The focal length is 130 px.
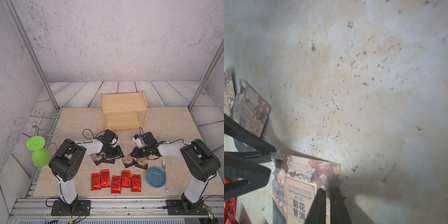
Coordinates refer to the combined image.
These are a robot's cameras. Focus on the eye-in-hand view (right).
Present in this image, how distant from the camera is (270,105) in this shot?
136mm

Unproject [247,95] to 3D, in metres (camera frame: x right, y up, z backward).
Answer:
(-0.120, 0.020, -0.162)

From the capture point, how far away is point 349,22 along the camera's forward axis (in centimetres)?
8.8

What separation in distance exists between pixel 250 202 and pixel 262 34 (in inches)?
8.05

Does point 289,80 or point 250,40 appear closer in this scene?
point 289,80

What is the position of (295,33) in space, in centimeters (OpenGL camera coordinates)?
(-3.7, 6.5, -11.4)

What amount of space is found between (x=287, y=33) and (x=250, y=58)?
75 mm

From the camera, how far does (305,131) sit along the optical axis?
0.11 m

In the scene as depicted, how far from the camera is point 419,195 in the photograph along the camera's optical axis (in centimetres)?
6.6

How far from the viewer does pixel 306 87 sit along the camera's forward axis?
0.11 m

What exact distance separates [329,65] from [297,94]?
39mm

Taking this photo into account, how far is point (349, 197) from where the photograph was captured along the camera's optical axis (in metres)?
0.09

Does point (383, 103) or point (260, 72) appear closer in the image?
point (383, 103)

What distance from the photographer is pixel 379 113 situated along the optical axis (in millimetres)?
77

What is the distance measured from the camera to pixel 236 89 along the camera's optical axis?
7.16 inches

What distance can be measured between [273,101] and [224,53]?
0.16 meters

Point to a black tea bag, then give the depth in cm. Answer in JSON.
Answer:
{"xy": [301, 184], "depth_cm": 10.9}
